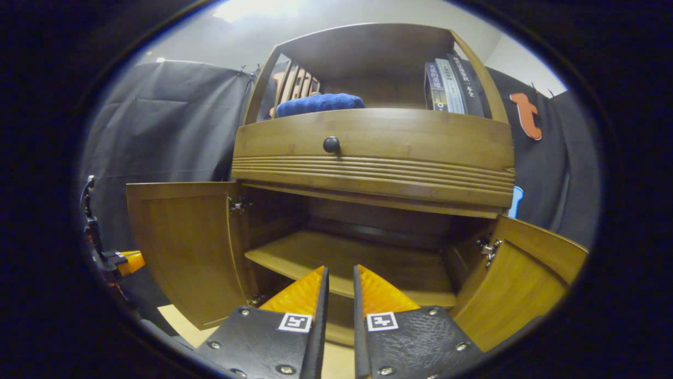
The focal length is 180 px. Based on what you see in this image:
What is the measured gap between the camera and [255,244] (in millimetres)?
436

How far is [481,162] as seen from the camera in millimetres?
161

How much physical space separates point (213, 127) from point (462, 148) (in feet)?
3.250

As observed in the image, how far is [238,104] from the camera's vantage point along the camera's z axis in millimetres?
754

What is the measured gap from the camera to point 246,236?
41.4 centimetres

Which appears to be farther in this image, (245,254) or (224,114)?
(224,114)

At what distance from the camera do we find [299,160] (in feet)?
0.914

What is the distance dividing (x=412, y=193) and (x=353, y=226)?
40.2cm

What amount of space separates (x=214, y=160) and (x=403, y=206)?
895 mm

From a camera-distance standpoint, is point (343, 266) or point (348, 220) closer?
point (343, 266)

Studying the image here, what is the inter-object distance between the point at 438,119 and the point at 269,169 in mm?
297

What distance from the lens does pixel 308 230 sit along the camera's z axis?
24.70 inches

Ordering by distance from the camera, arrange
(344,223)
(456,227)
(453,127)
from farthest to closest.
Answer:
(344,223)
(456,227)
(453,127)

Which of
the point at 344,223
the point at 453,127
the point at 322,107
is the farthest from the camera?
the point at 344,223

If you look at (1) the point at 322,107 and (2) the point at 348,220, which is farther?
(2) the point at 348,220

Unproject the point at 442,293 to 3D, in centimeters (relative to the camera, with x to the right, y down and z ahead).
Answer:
(20.8, 23.0, 23.5)

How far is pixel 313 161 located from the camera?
0.267 meters

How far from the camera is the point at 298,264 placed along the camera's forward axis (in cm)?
37.3

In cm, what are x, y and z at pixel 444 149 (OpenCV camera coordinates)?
(13.5, -5.8, 18.4)

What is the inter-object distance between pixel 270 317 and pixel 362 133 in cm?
24.6

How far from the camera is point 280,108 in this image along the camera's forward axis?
1.039 ft

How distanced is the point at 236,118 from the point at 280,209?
67.3cm

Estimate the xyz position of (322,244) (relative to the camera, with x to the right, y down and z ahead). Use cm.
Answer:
(-4.5, 19.2, 50.8)
